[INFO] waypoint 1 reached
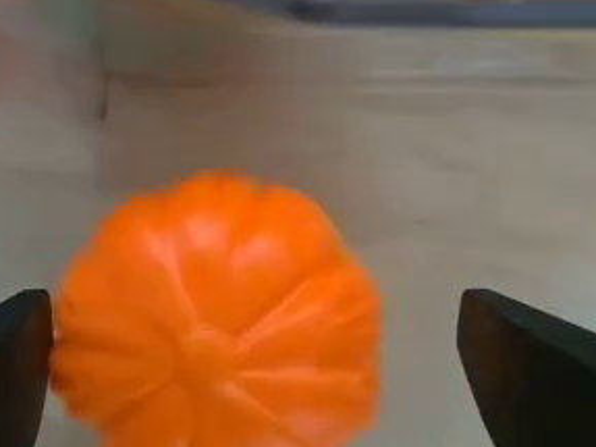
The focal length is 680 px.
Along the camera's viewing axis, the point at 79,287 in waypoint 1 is 10 cm out.
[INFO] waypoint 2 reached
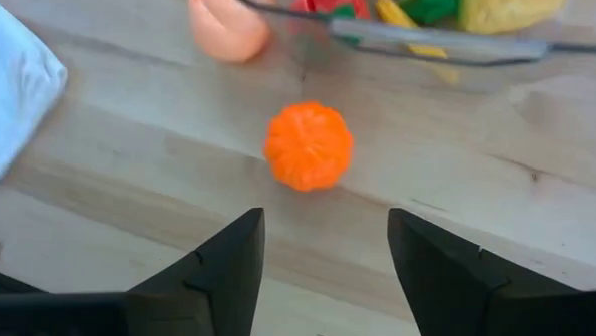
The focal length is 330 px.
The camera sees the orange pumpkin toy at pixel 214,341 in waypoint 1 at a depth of 9 cm.
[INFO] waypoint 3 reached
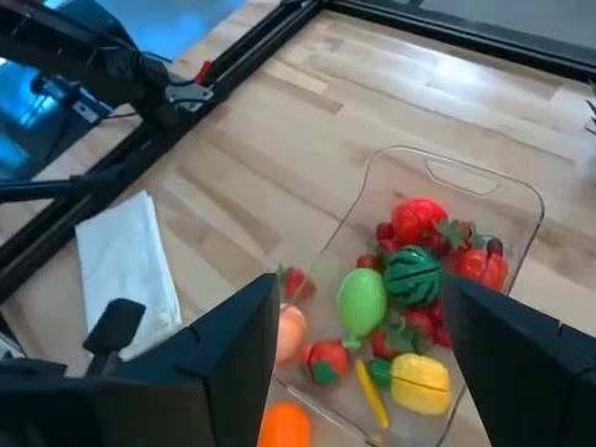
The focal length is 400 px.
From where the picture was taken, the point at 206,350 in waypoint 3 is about 7 cm away.
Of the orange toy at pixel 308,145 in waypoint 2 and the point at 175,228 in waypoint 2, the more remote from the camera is the point at 175,228 in waypoint 2.
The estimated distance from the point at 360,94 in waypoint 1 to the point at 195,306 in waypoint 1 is 5 cm.
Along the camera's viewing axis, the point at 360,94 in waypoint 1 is 13 cm out.
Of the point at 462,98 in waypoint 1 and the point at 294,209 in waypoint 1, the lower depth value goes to the point at 294,209 in waypoint 1.
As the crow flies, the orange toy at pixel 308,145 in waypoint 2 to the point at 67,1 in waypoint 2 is 22 cm.
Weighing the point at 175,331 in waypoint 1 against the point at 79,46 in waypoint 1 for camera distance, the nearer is the point at 175,331 in waypoint 1.
